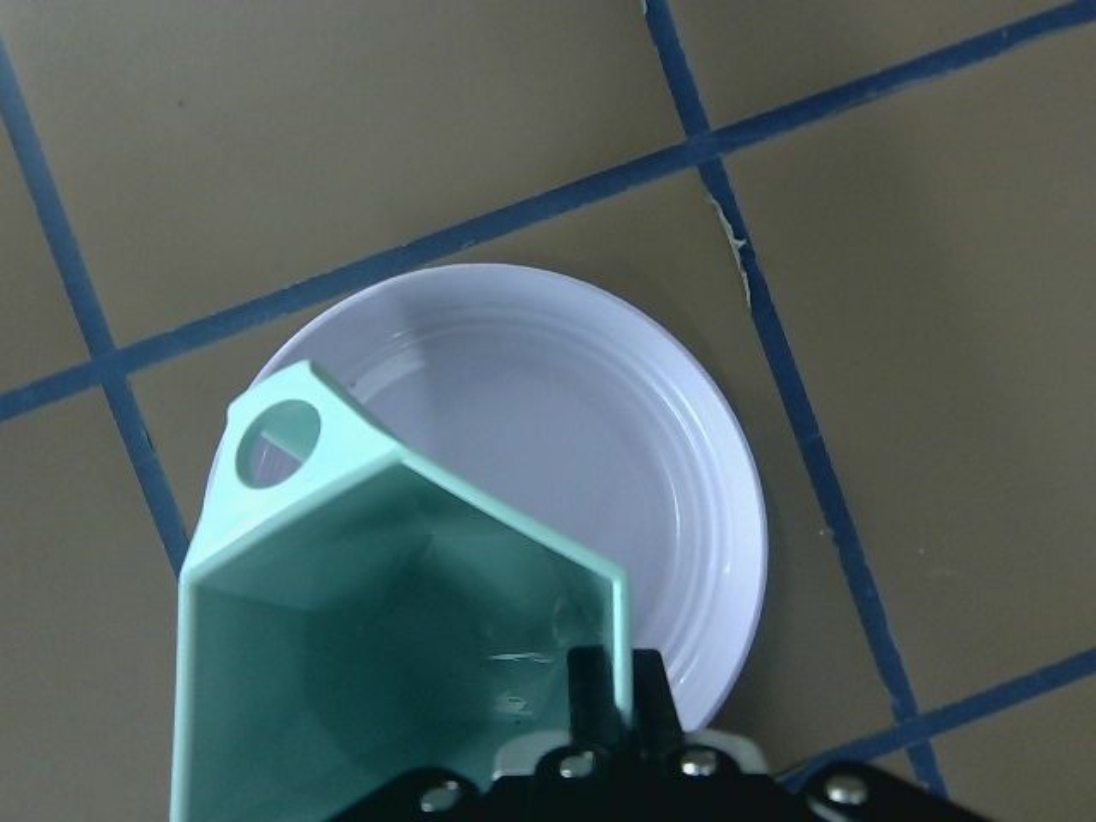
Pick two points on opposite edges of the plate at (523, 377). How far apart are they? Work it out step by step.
Actual size ≈ 17.4 cm
Opposite edges: (375, 286), (761, 598)
Size in the image = √((761 − 375)² + (598 − 286)²) = 496 px
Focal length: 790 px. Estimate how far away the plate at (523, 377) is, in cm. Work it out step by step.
Distance = focal length × actual size / size in the image = 790 × 17.4 / 496 = 27.7 cm
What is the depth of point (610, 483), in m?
0.303
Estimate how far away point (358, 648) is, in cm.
20.9
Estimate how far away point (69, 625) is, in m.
0.306
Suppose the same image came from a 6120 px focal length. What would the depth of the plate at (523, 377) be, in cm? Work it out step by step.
Distance = focal length × actual size / size in the image = 6120 × 17.4 / 496 = 214.7 cm
